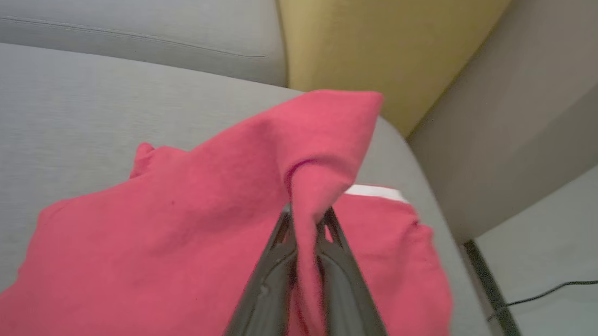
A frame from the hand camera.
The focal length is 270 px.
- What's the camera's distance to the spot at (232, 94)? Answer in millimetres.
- 373 mm
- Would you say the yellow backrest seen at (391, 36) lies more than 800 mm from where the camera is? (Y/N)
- N
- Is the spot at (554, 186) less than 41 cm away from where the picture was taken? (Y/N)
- N
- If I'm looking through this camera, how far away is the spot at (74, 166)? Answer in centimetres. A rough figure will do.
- 23 cm
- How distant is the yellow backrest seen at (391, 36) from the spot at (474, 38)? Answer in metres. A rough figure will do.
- 0.16 m
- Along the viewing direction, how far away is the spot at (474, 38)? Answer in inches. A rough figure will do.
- 18 in
